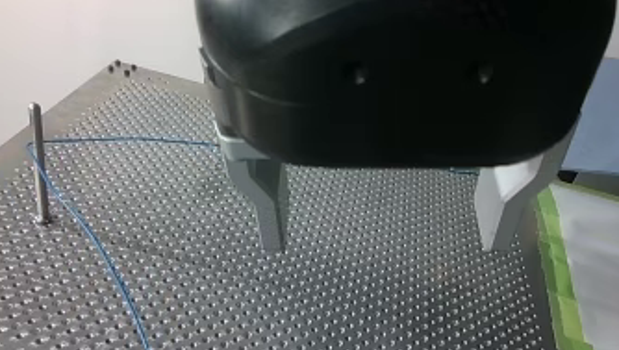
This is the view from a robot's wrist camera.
Q1. Check which of point (x=393, y=252) and the post at (x=39, y=163) is farther from the camera.
A1. point (x=393, y=252)

Q2. Check which of point (x=112, y=304) and point (x=110, y=95) is farther from the camera.
A2. point (x=110, y=95)

Q3. Check which of point (x=195, y=82) and point (x=154, y=213) is farther from the camera.
A3. point (x=195, y=82)

Q4. Find the distance between point (x=110, y=95) and the post at (x=39, y=163).
A4. roughly 36.0 cm

